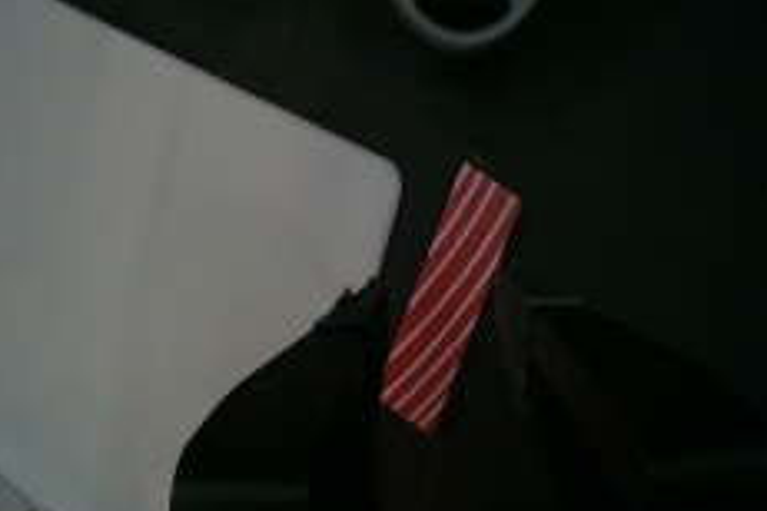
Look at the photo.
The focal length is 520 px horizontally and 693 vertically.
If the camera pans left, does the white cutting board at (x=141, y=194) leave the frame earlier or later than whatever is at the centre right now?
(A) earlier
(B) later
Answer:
B
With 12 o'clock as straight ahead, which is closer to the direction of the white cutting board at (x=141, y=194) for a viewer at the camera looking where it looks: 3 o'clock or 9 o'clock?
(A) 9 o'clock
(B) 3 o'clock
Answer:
A
